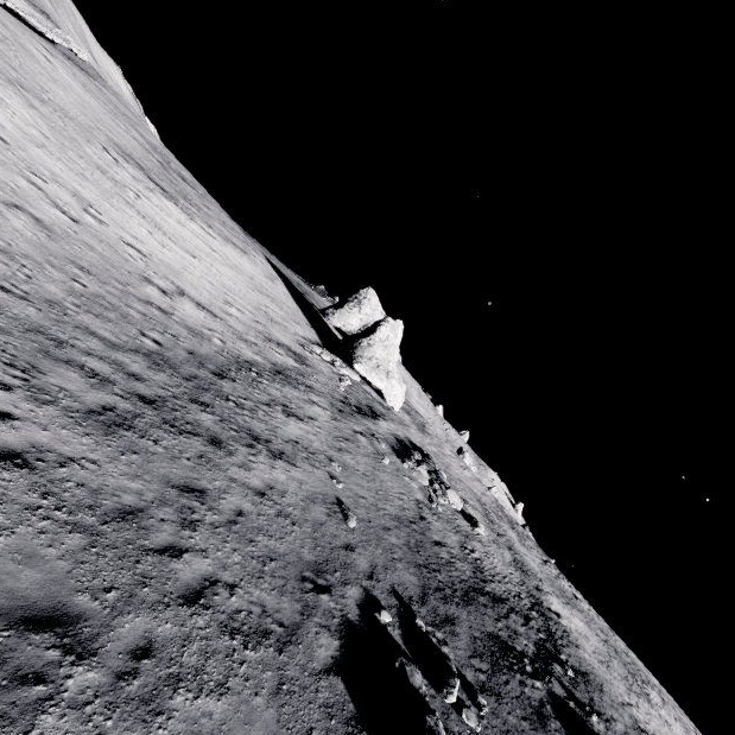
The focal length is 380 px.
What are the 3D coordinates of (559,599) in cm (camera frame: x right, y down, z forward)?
(1218, 1469, 2403)

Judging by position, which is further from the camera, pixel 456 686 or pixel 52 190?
pixel 52 190

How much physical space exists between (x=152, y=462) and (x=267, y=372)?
9.83 metres

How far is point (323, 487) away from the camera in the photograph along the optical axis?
14028 mm

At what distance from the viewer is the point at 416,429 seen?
32.5 metres

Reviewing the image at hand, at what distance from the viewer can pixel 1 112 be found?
16.3 m

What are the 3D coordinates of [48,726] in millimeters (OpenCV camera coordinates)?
(-3706, 4161, 4376)

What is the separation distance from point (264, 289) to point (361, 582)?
2384cm

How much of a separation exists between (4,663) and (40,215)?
14.9 meters

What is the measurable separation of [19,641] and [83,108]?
3115cm

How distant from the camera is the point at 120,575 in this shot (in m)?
6.44

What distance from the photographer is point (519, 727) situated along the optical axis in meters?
10.4

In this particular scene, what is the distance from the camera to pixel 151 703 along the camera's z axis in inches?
207

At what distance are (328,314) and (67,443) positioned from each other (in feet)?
117

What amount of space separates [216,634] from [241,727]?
144 cm

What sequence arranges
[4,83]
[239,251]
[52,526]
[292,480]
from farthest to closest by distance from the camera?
[239,251]
[4,83]
[292,480]
[52,526]

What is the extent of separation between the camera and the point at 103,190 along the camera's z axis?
19.3m

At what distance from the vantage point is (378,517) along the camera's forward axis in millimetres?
15040

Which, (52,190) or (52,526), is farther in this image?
(52,190)

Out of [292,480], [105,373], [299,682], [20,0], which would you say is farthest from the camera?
[20,0]

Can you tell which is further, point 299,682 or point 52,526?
point 299,682

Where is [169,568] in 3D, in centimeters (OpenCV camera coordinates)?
(-379, 383, 722)

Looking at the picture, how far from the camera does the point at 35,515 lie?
6226mm
